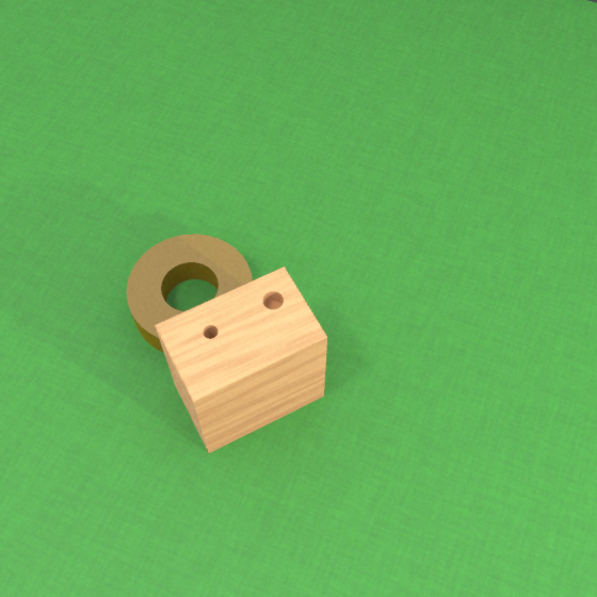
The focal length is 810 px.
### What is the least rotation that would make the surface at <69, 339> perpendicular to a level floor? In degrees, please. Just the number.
90

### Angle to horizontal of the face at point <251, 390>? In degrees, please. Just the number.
90

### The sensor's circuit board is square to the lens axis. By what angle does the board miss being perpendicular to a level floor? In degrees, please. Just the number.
61

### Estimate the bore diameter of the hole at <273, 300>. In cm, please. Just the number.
1.0

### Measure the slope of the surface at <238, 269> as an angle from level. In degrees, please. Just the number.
0

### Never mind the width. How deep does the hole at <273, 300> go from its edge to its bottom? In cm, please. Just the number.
0.9

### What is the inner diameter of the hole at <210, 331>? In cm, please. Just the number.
0.7

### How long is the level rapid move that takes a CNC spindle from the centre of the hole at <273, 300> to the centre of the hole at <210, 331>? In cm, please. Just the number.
3.4

